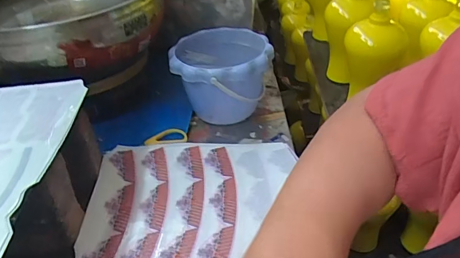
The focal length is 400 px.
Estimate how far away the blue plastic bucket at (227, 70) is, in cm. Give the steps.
Opposite edges: (168, 55), (274, 55)
Real size ≈ 16.6 cm
Size in the image = 274 − 168 = 106 px
Depth = focal length × real size ÷ size in the image = 400 × 16.6 ÷ 106 = 62.6 cm
